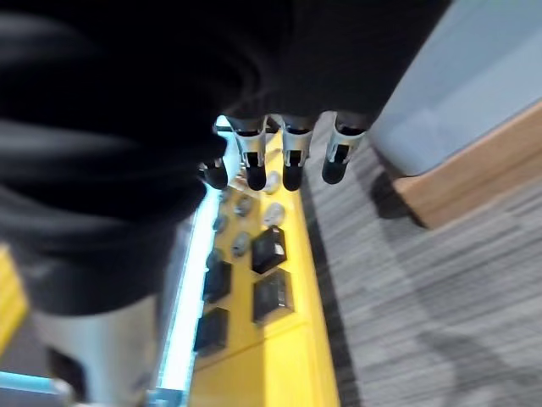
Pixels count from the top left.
The spot at (201, 185) is how far from the camera?
[A] 0.07 meters
[B] 0.05 meters
[C] 0.03 meters
[D] 0.10 meters
Answer: A
The spot at (424, 120) is how far from the camera?
[A] 0.46 meters
[B] 3.10 meters
[C] 0.86 meters
[D] 1.64 meters
Answer: A
The spot at (242, 301) is how far from the camera?
[A] 1.22 meters
[B] 0.71 meters
Answer: B
The spot at (366, 35) is how far from the camera?
[A] 0.06 meters
[B] 0.13 meters
Answer: A
The spot at (466, 337) is how far from the camera?
[A] 0.31 meters
[B] 0.10 meters
[C] 0.18 meters
[D] 0.53 meters
Answer: D
The spot at (192, 187) is how far from the camera?
[A] 0.01 meters
[B] 0.03 meters
[C] 0.14 meters
[D] 0.06 meters
Answer: D
